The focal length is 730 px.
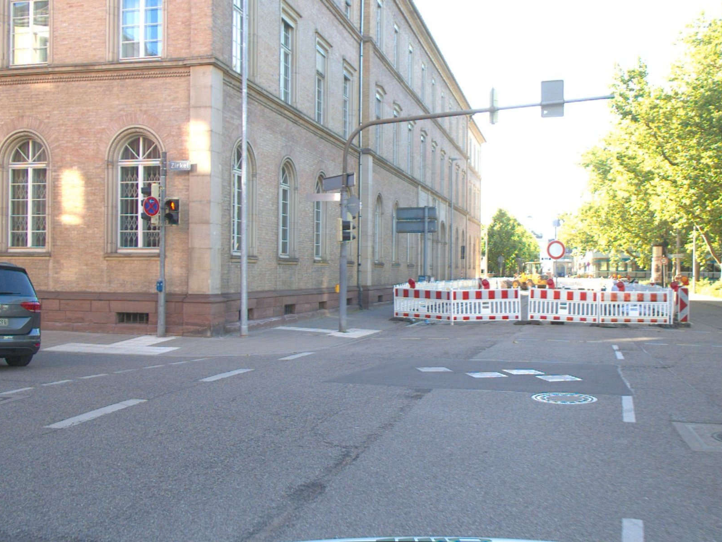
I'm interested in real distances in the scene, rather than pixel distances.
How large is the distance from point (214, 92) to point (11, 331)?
775cm

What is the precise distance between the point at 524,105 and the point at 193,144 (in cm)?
815

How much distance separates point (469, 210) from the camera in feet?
205

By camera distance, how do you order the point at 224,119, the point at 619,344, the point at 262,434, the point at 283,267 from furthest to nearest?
1. the point at 283,267
2. the point at 224,119
3. the point at 619,344
4. the point at 262,434

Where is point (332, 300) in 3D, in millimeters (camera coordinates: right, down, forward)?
(-977, 971, 25037)

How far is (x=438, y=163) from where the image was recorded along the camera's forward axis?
146 ft

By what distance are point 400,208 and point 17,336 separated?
900 inches

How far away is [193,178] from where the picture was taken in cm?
1668

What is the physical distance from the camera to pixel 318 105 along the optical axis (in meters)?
24.5

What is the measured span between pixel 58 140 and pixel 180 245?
400 cm

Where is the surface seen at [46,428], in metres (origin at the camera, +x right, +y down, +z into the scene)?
(-3.04, 1.45, 7.22)

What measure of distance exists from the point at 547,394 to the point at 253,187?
11962 millimetres

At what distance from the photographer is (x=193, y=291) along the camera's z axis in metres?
16.7

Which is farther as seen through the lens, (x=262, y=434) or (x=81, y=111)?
(x=81, y=111)

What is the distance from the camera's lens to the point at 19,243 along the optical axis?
18.6m

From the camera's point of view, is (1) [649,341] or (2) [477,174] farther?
(2) [477,174]

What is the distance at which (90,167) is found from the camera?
57.4 ft

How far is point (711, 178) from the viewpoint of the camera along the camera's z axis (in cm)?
3604

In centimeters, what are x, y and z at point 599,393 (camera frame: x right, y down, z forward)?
(296, 145, 893)

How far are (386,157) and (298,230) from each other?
34.7ft

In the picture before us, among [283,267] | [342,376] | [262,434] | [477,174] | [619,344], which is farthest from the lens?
[477,174]

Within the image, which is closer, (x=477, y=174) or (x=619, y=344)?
(x=619, y=344)

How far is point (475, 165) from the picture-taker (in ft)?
215
